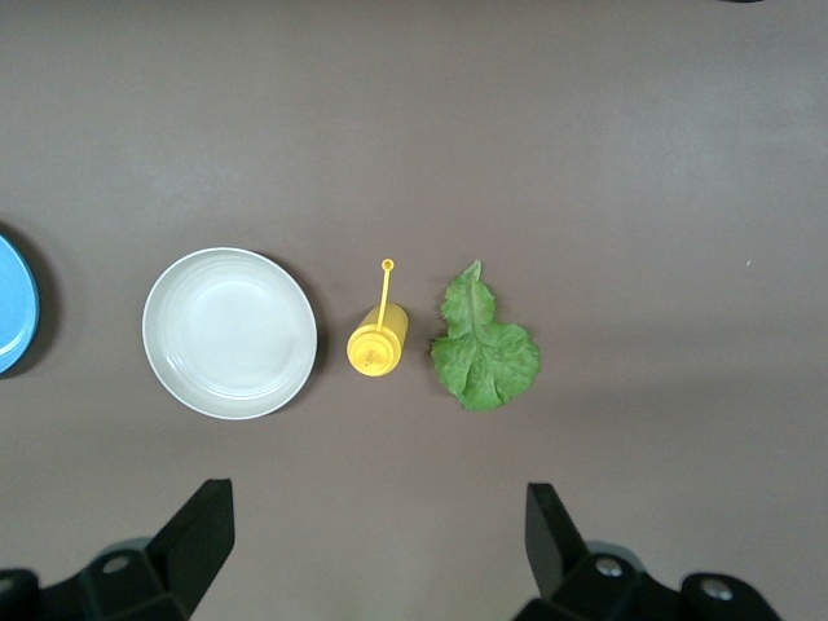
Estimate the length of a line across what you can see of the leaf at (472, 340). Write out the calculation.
True span ≈ 13.9 cm
Edges: (445, 301), (512, 398)
Span in the image = √((512 − 445)² + (398 − 301)²) = 118 px
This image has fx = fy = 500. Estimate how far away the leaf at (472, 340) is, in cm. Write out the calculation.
Distance = focal length × true span / span in the image = 500 × 13.9 / 118 = 58.9 cm
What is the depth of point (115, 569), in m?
0.10
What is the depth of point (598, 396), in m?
0.59
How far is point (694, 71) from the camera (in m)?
0.53
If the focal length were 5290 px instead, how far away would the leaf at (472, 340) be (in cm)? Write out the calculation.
Distance = focal length × true span / span in the image = 5290 × 13.9 / 118 = 623.1 cm
